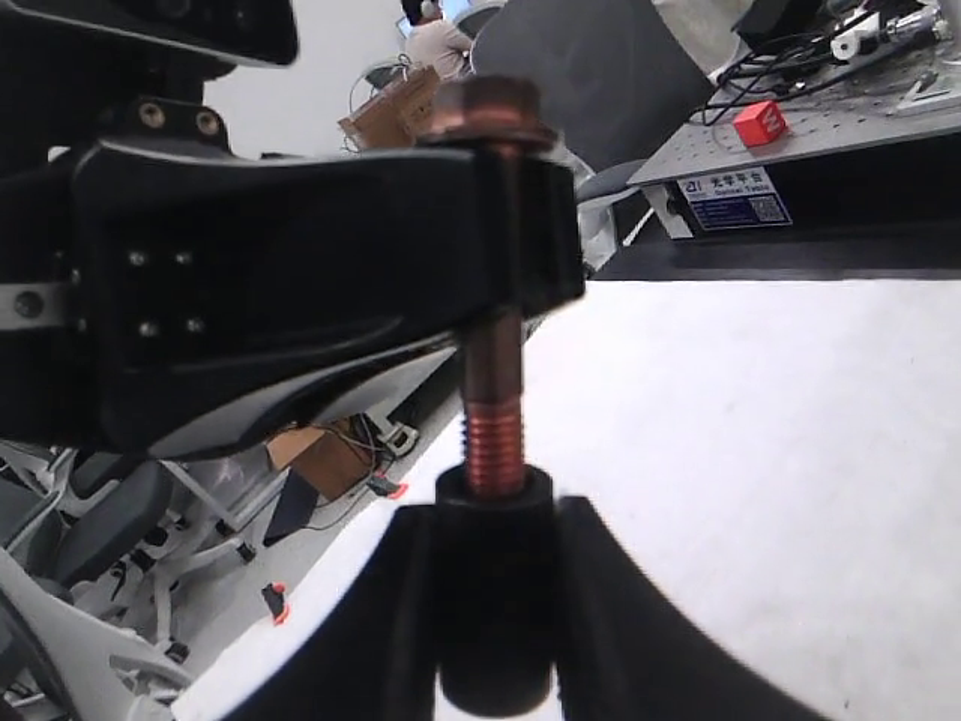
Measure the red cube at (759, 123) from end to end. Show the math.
True span ≈ 3.9 cm
Edge pixels: (751, 106), (770, 143)
Span in the image = √((770 - 751)² + (143 - 106)²) = 42 px
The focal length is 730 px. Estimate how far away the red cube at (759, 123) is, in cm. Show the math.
Depth = focal length · true span / span in the image = 730 · 3.9 / 42 = 67.8 cm
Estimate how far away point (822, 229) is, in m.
0.650
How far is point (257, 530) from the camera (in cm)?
293.7
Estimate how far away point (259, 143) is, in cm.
328.4
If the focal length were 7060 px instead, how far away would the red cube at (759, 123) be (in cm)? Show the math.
Depth = focal length · true span / span in the image = 7060 · 3.9 / 42 = 655.6 cm
